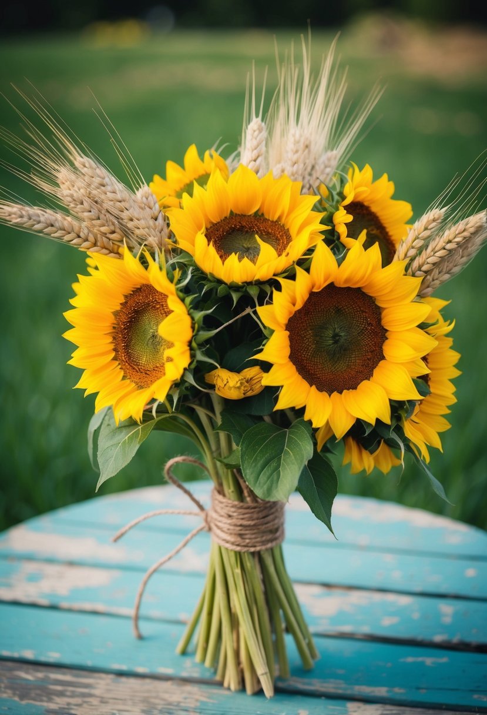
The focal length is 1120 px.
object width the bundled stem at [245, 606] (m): 0.090
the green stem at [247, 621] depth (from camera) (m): 0.956
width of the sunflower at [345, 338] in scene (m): 0.157
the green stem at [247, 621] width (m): 0.010
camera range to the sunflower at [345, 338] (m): 0.867
